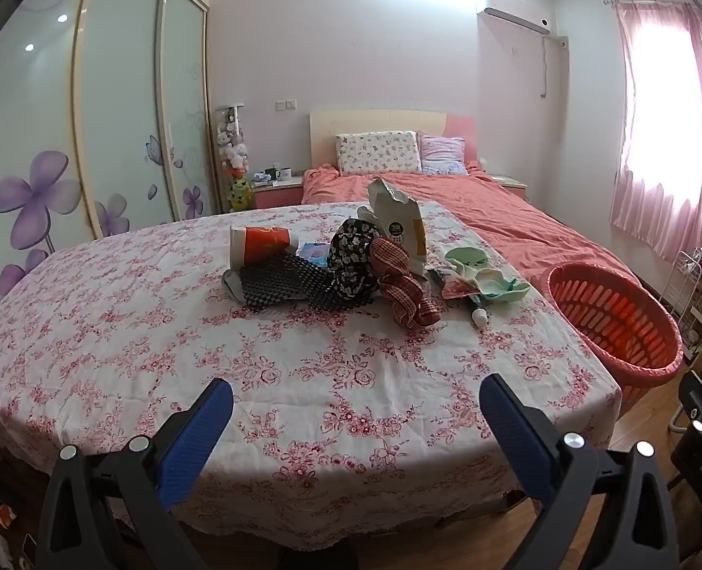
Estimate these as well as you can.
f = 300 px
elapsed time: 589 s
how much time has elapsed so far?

589 seconds have elapsed.

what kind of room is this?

a bedroom

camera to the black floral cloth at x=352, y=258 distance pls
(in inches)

That's 11.8 inches.

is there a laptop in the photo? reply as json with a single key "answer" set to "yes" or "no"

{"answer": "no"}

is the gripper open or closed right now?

the gripper is open, with its two fingers wide apart.

